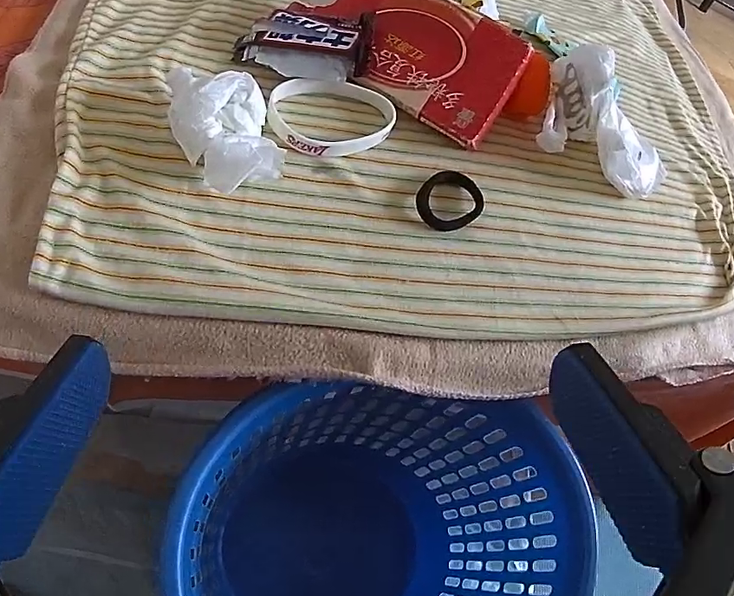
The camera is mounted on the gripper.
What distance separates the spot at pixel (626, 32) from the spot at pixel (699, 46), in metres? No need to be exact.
approx. 1.17 m
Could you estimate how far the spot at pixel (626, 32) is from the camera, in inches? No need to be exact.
approx. 17 in
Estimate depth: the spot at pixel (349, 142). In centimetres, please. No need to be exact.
approx. 27 cm
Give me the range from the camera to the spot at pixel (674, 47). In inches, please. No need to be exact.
approx. 19 in
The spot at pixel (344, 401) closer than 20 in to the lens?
yes
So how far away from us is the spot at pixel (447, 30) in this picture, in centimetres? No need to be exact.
approx. 29 cm
